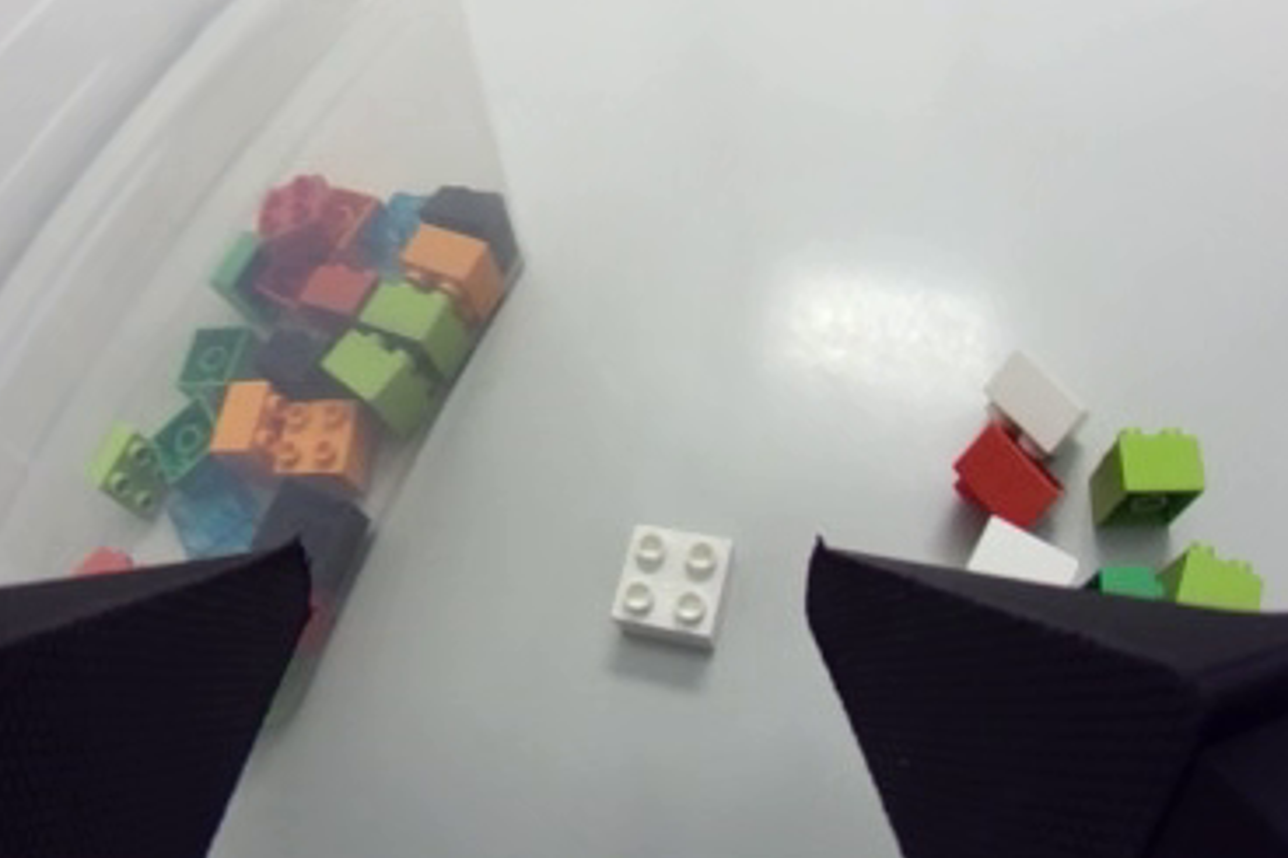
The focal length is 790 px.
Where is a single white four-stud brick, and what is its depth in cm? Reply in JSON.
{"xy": [673, 579], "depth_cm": 23.3}
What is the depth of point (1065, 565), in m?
0.188
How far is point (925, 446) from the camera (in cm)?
25.1
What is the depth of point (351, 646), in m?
0.267
